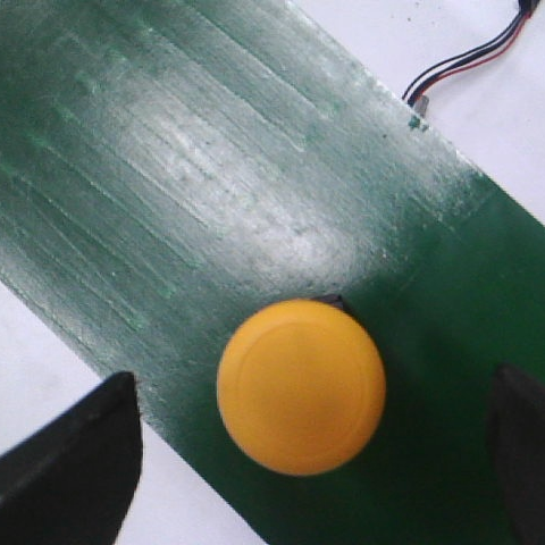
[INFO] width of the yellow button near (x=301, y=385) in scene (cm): 3.7
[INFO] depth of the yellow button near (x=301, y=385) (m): 0.120
